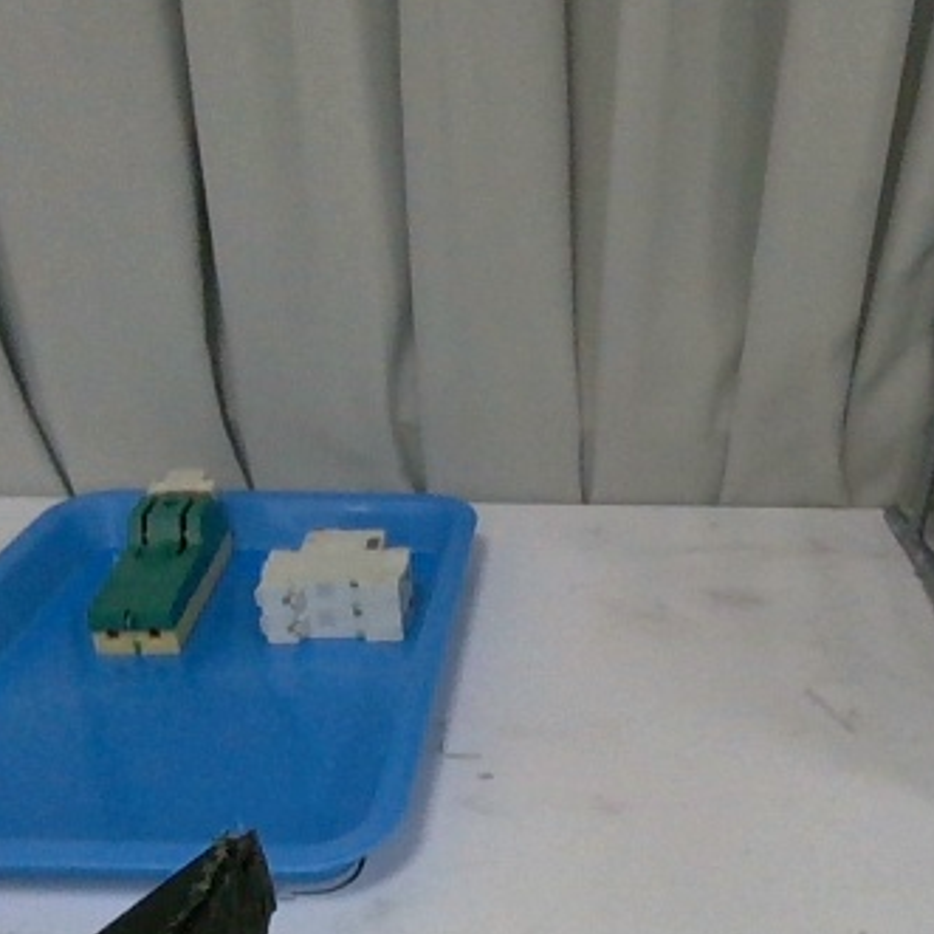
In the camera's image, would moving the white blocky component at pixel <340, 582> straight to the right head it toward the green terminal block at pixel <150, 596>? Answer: no
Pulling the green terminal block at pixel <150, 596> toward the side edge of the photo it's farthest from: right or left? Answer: right
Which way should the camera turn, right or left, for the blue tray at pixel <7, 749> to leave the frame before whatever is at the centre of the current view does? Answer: right
